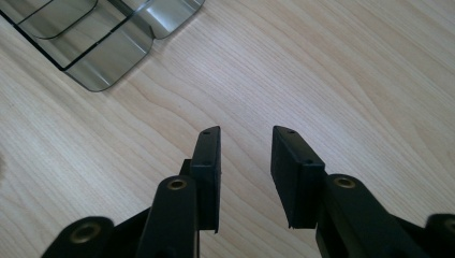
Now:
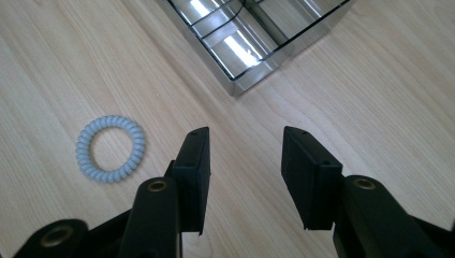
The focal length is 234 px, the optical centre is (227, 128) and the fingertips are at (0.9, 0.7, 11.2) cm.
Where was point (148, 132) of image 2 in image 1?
[1, 149]
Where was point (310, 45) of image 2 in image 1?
[183, 25]
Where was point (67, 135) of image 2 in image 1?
out of view
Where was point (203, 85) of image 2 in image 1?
[66, 86]
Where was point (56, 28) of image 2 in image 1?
out of view
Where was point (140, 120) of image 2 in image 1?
out of view
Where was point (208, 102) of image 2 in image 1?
[74, 104]
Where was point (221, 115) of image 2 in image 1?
[90, 115]
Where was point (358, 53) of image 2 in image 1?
[235, 25]
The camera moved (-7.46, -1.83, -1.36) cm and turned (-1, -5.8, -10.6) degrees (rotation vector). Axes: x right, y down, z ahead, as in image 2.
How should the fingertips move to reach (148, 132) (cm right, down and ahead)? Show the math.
Same point in image 1: (1, 149)
Lens distortion: small
With the camera's turn undone = (1, 149) rotated by (1, 5.8, 10.6) degrees = (43, 107)
Parallax in x = 43 - 148 = -105 px
Pixels from centre = 43 - 227 = -184 px
Depth = (focal length * move right - pixels from centre * move ahead) / parallax = (234 * (-7.46) - (-184) * (-1.36)) / (-105) = (-1745.64 - 250.24) / (-105) = -1995.88 / (-105) = 19.0 cm
Right of the camera = (x - centre x) * depth / focal length = (148 - 227) * 19.0 / 234 = -6.4 cm
Down from the camera = (y - centre y) * depth / focal length = (132 - 128) * 19.0 / 234 = 0.3 cm
Offset = (right, down, depth) - fingertips = (-6.4, 0.3, 19.0) - (0.9, 0.7, 11.2) = (-7.3, -0.4, 7.8) cm
Between the fingers? no
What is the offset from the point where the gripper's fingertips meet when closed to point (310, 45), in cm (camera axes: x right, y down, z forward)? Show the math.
Same point in image 1: (183, 25)
Lens distortion: small
With the camera's turn undone = (183, 25) rotated by (1, 5.8, 10.6) degrees = (227, 17)
Parallax in x = 227 - 310 = -83 px
Pixels from centre = 227 - 227 = 0 px
Depth = (focal length * move right - pixels from centre * move ahead) / parallax = (234 * (-7.46) - 0 * (-1.36)) / (-83) = (-1745.64 - 0) / (-83) = -1745.64 / (-83) = 21.0 cm
Right of the camera = (x - centre x) * depth / focal length = (310 - 227) * 21.0 / 234 = 7.4 cm
Down from the camera = (y - centre y) * depth / focal length = (45 - 128) * 21.0 / 234 = -7.4 cm
Offset = (right, down, depth) - fingertips = (7.4, -7.4, 21.0) - (0.9, 0.7, 11.2) = (6.5, -8.1, 9.8) cm
Between the fingers? no
